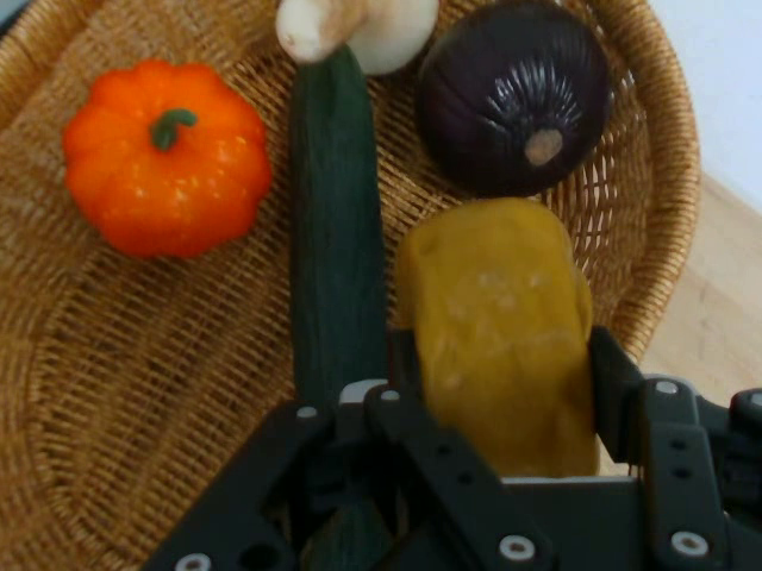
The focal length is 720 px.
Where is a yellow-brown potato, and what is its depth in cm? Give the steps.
Position in the image: (499, 327)
Edge pixels: (414, 342), (589, 335)
Size in the image = √((589 − 414)² + (342 − 335)²) = 175 px
Physical size ≈ 4.4 cm
Distance = focal length × physical size ÷ size in the image = 720 × 4.4 ÷ 175 = 18.1 cm
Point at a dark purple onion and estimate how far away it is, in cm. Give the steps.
Position in the image: (513, 95)
Edge pixels: (416, 98), (612, 98)
Size in the image = 612 − 416 = 196 px
Physical size ≈ 7.9 cm
Distance = focal length × physical size ÷ size in the image = 720 × 7.9 ÷ 196 = 29.0 cm
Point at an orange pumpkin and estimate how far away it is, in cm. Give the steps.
Position in the image: (168, 156)
Edge pixels: (64, 158), (268, 158)
Size in the image = 268 − 64 = 204 px
Physical size ≈ 7.6 cm
Distance = focal length × physical size ÷ size in the image = 720 × 7.6 ÷ 204 = 26.8 cm
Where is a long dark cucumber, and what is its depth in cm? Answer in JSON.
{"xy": [337, 238], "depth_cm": 27.4}
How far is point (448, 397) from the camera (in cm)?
16.9
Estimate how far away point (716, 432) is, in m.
0.14
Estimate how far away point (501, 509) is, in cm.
10.2
